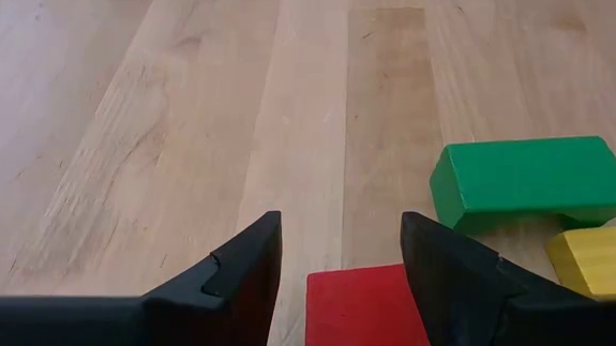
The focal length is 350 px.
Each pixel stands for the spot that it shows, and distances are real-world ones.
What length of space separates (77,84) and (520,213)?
0.788 ft

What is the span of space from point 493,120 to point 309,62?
0.345ft

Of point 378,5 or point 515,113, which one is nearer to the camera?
point 515,113

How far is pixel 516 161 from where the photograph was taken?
129mm

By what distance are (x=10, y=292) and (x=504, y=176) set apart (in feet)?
0.665

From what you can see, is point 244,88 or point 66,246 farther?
point 244,88

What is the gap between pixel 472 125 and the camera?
173 mm

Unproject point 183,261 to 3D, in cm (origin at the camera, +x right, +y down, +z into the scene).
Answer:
(-5.2, 3.7, 14.6)

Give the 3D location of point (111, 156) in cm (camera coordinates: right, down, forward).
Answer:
(-10.0, -0.8, 17.7)

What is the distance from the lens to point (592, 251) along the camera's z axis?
0.406 ft

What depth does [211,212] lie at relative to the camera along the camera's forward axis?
6.19 inches

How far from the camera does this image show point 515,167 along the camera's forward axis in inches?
5.00

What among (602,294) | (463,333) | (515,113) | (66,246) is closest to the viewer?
(463,333)

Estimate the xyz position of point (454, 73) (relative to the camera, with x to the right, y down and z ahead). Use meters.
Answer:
(0.082, -0.055, 0.192)

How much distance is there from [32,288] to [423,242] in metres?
0.158

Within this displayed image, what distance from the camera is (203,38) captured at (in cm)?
22.2

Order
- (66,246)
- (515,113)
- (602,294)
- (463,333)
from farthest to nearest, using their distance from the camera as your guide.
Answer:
1. (515,113)
2. (66,246)
3. (602,294)
4. (463,333)

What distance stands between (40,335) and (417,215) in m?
0.088

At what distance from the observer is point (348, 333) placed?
4.72 inches

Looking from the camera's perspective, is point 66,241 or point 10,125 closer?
point 66,241

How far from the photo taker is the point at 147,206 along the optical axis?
0.529 feet

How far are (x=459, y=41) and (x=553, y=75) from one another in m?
0.054

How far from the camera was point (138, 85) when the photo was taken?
0.203m
